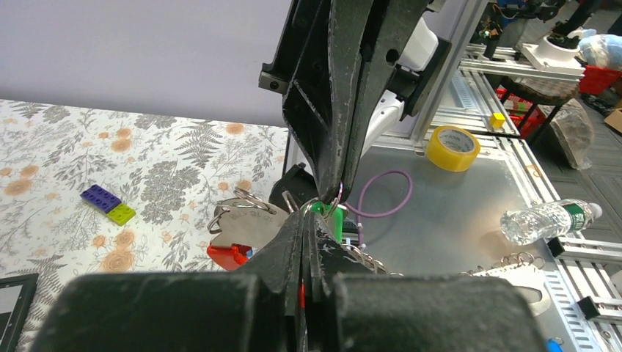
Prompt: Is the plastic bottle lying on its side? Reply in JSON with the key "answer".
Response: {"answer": "yes"}

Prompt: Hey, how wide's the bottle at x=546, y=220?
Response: 6.3 cm

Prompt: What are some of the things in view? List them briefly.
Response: gripper, tape roll, plastic bottle, toy bricks, purple loop, floral sheet

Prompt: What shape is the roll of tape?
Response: a round ring

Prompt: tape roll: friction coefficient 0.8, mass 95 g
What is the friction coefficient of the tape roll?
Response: 0.8

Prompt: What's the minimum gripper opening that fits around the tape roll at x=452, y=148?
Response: 10.3 cm

